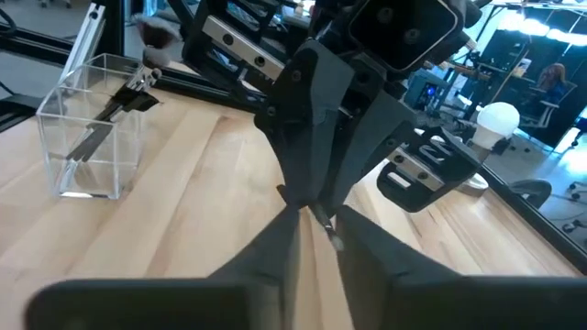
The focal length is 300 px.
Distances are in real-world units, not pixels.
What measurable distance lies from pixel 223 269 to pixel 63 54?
591 millimetres

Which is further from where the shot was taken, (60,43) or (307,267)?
(60,43)

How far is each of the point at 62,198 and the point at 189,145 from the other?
0.157 metres

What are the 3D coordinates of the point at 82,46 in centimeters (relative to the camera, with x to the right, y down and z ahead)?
(-30.2, -17.5, 42.6)

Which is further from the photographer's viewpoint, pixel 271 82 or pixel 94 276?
pixel 94 276

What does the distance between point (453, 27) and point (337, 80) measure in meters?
0.064

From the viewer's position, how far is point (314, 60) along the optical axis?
14.2 centimetres

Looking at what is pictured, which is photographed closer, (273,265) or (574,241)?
(273,265)

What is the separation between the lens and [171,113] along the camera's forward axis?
0.453m

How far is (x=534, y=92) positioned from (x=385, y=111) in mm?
4905

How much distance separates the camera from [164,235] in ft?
0.840

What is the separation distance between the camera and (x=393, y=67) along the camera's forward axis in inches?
6.58

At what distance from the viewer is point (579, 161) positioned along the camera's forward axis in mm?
3940

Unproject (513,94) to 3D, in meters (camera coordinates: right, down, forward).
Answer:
(2.941, -0.958, 3.902)

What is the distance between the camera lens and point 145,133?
1.262 feet

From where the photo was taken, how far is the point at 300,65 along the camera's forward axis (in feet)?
0.480

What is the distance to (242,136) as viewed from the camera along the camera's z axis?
1.491ft
